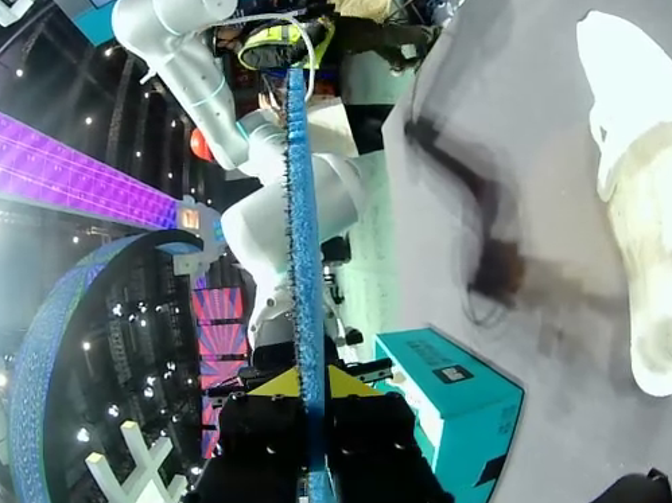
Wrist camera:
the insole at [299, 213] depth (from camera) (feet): 0.3
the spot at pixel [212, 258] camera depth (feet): 18.7
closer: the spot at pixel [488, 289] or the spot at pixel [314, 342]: spot at pixel [314, 342]
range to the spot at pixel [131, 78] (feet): 11.4
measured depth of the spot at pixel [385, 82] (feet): 8.5
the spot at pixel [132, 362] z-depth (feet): 12.2
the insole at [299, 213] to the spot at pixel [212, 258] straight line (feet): 20.4
